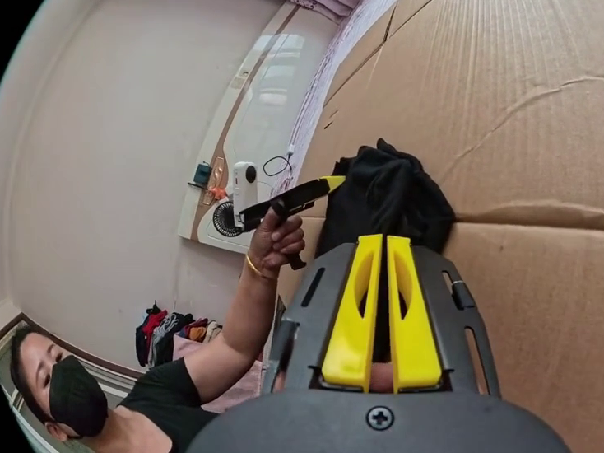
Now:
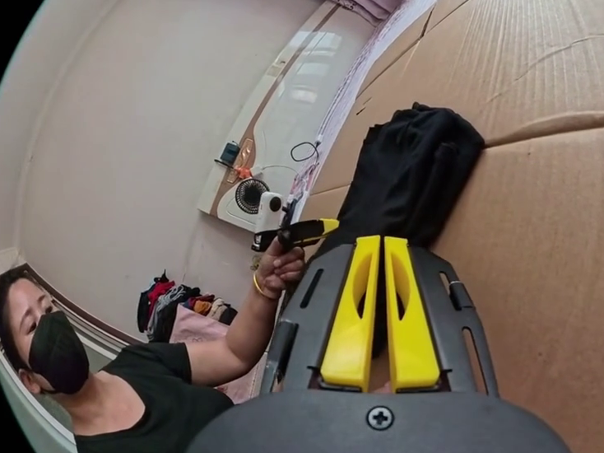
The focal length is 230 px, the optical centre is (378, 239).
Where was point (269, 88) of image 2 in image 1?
[235, 101]
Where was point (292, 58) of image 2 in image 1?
[256, 64]
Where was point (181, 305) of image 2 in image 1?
[177, 335]
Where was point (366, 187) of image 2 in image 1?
[338, 235]
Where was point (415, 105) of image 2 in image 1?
[381, 143]
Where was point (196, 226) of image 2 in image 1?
[179, 253]
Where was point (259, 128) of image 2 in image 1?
[229, 144]
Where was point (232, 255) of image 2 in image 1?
[218, 277]
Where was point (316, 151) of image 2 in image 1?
[289, 165]
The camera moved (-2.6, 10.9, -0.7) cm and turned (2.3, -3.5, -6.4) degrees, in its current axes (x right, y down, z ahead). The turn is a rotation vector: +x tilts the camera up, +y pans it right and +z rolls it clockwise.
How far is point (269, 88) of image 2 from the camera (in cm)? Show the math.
Same point in image 1: (235, 101)
Lens distortion: too large to triangulate
Depth by eye ≈ 178.0 cm
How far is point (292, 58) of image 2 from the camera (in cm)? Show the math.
Same point in image 1: (256, 64)
Lens distortion: too large to triangulate
Depth by eye ≈ 181.5 cm
